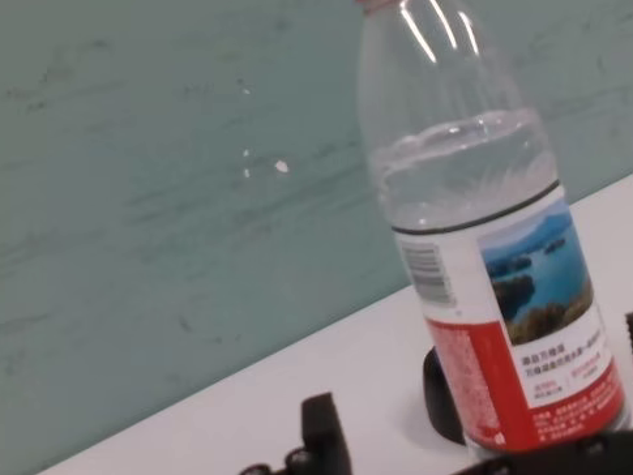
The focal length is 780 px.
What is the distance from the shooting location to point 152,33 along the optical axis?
51.4 cm

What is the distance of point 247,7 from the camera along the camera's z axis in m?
0.54

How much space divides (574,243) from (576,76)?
1.395ft

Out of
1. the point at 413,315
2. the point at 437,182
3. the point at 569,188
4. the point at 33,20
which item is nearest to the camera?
the point at 437,182

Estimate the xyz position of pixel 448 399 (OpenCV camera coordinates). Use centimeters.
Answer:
(6.2, 7.7, 37.3)

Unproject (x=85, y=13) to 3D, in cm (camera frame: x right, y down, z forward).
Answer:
(-14.6, -14.1, 49.5)

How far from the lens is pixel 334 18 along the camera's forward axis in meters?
0.57

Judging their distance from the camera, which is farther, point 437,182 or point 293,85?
point 293,85

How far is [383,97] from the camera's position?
0.28 m

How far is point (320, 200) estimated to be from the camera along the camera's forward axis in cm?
57.5

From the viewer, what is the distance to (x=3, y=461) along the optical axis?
0.50 m

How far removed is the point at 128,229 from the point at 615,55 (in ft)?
1.43

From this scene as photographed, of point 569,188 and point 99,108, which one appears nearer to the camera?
point 99,108

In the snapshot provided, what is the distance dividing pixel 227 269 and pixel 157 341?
69mm

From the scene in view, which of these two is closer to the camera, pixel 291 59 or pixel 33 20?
pixel 33 20

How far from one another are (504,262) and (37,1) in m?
0.36

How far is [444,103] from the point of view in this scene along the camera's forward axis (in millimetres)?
266

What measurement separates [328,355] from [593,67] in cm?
34.4

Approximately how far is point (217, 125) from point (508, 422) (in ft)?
1.05

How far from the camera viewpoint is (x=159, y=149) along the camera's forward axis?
1.716ft

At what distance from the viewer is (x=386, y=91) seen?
0.898 ft

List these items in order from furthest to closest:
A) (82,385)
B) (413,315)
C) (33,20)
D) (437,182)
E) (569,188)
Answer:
(569,188) > (413,315) > (82,385) > (33,20) > (437,182)

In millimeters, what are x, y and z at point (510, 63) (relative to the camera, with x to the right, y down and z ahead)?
(156, -140, 632)
